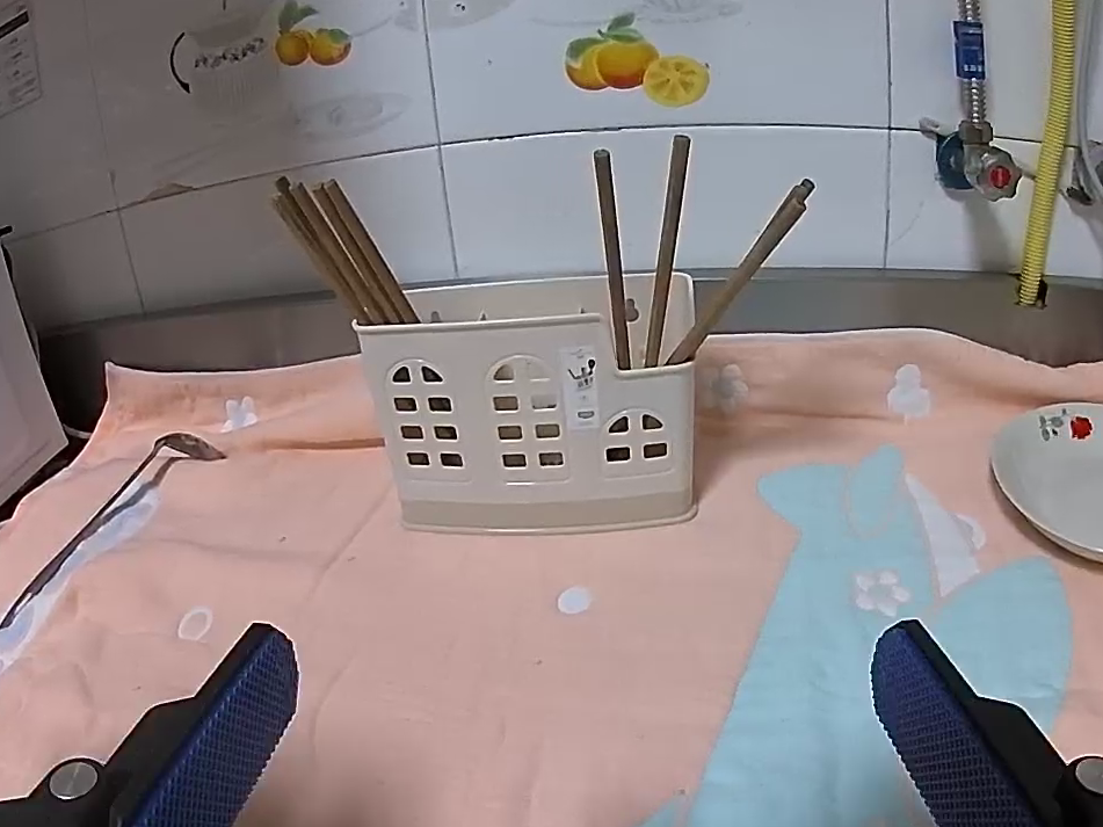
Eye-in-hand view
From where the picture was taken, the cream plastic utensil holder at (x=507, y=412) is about 40.6cm away.
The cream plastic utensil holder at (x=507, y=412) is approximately 18.7cm in width.
